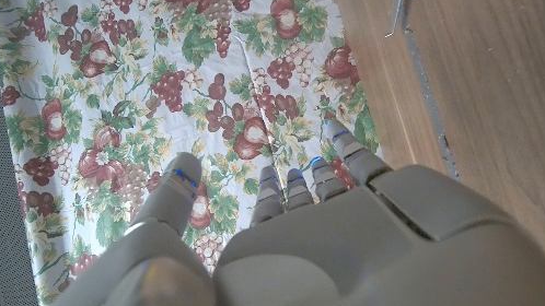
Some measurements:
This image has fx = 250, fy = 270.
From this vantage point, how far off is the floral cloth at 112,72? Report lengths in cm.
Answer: 60.1cm
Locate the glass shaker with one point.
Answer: I can't tell, because I don't see any glass shaker.
